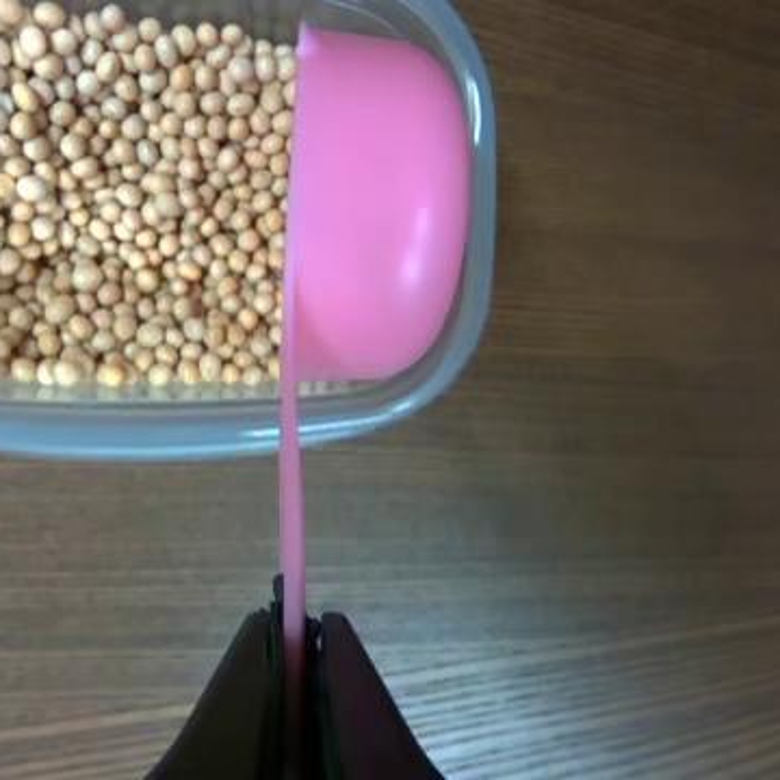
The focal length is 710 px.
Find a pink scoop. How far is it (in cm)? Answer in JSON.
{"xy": [380, 144], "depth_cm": 11.6}
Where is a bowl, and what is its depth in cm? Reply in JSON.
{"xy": [206, 421], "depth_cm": 16.4}
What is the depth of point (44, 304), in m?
0.188
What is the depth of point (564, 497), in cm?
28.6
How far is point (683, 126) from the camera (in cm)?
29.3
